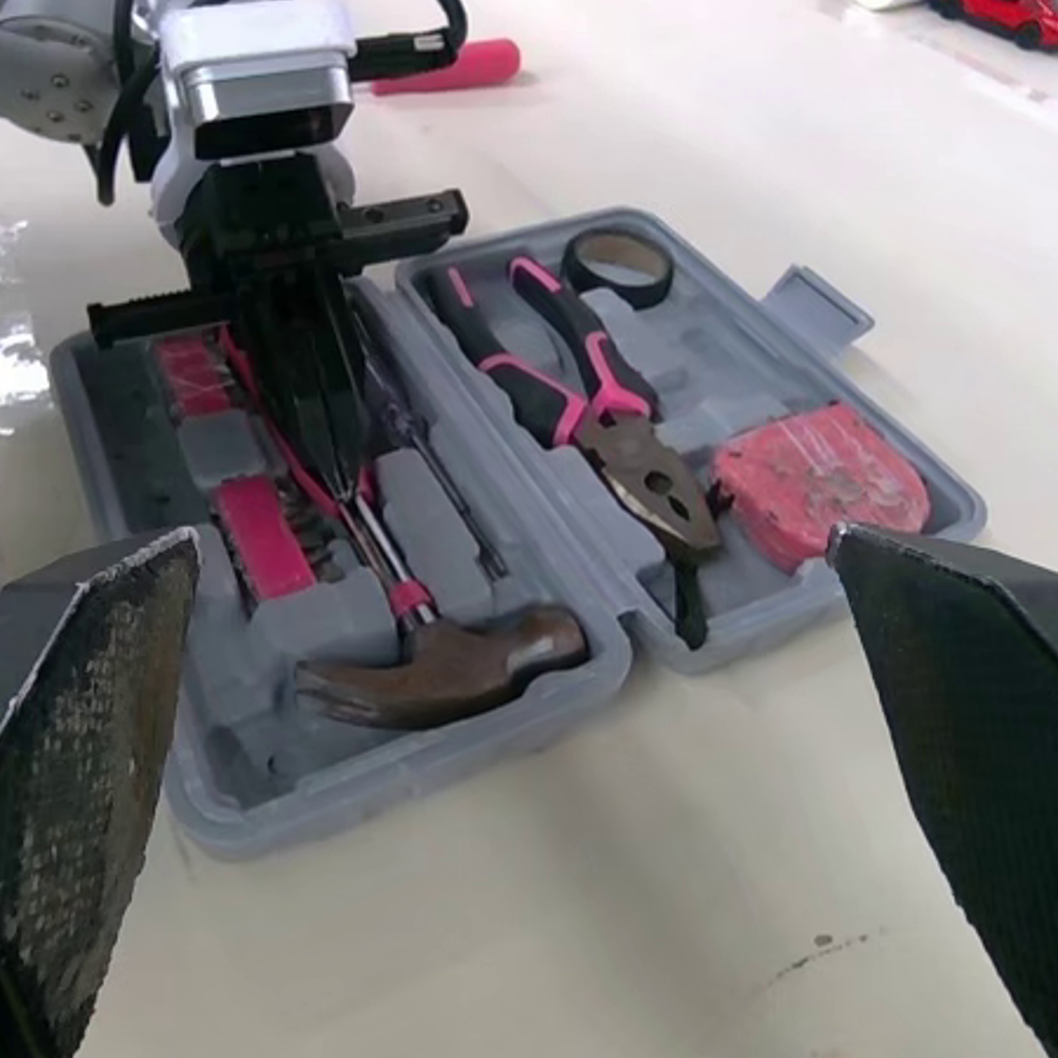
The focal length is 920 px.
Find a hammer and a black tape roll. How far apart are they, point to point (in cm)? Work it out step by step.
Hammer: at (457, 675), depth ≈ 24.1 cm
Black tape roll: at (612, 259), depth ≈ 37.5 cm
Difference in the image plane ≈ 16.0 cm
Depth difference = 37.5 − 24.1 = 13.4 cm
Total distance = √(difference in the image plane² + depth difference²) = √(16.0² + 13.4²) = 20.9 cm
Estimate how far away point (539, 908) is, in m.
0.213
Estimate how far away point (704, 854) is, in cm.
22.3
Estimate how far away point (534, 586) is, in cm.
26.7
